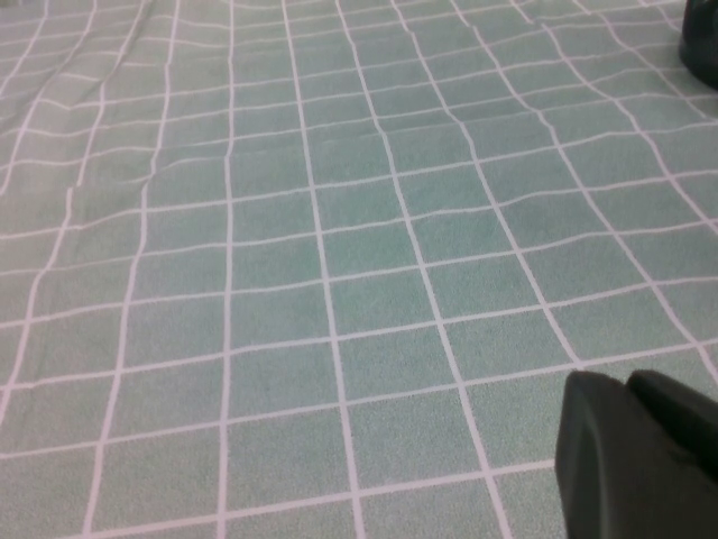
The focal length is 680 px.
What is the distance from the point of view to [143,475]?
25.4 cm

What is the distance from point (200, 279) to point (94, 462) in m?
0.103

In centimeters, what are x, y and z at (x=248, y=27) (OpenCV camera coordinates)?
(-8.8, -20.9, 56.6)

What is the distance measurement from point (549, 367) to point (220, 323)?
0.144 metres

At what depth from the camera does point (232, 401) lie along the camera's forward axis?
27.6 cm

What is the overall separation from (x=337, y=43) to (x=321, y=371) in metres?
0.333

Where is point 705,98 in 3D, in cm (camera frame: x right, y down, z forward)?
(21.3, -11.0, 41.5)

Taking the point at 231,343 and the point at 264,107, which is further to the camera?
the point at 264,107

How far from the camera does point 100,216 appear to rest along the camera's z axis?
14.77 inches

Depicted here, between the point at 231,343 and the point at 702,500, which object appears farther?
the point at 231,343

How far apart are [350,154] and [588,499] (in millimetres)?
329

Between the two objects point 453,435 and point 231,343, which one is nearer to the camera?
point 453,435

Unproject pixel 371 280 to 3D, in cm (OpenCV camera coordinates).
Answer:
(0.8, 0.1, 32.3)

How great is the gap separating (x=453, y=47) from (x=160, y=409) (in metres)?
0.355

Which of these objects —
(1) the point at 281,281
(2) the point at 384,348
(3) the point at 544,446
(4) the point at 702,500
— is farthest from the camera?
(1) the point at 281,281

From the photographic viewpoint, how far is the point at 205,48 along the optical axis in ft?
1.761

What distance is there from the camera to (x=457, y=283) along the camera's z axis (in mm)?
316

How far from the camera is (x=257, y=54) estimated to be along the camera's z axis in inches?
20.64

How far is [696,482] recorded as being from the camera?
0.077 metres

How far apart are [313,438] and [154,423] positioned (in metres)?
0.065

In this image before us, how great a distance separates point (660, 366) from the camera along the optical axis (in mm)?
270

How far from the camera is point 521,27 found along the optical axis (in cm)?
52.1

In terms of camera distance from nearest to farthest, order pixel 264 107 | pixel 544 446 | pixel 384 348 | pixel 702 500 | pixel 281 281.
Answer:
1. pixel 702 500
2. pixel 544 446
3. pixel 384 348
4. pixel 281 281
5. pixel 264 107
